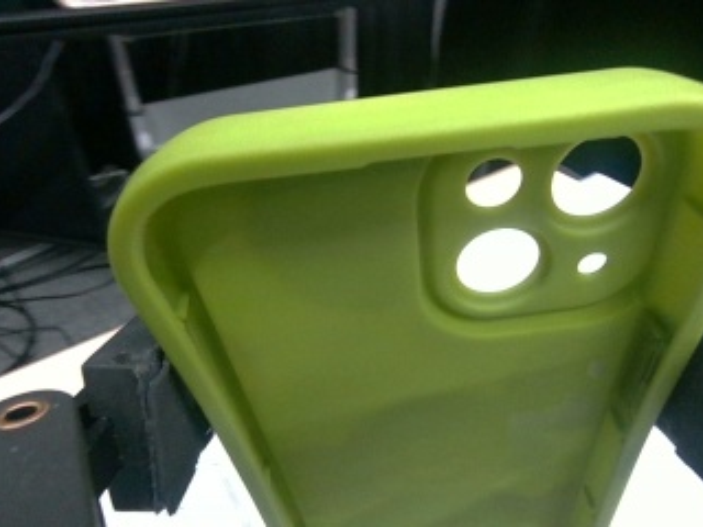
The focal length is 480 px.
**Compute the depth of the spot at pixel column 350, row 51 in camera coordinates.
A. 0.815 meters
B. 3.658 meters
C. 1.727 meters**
C. 1.727 meters

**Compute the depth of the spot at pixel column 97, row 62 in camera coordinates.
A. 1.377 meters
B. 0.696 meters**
A. 1.377 meters

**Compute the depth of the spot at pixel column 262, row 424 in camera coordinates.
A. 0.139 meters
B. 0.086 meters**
B. 0.086 meters

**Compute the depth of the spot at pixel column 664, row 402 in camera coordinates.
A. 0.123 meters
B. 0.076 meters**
B. 0.076 meters

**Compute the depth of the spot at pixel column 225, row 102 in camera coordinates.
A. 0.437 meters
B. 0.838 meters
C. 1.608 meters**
C. 1.608 meters

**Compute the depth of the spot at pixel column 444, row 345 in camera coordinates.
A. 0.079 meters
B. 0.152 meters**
A. 0.079 meters

